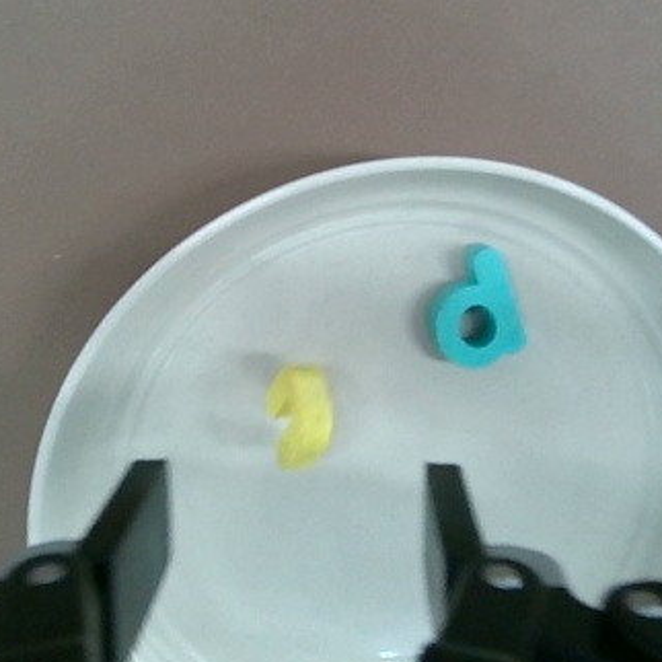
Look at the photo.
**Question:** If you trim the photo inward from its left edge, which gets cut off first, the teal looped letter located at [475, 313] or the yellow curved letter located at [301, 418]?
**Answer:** The yellow curved letter

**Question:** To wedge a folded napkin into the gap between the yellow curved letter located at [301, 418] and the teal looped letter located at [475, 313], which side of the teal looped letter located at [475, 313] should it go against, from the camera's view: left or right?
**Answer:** Left

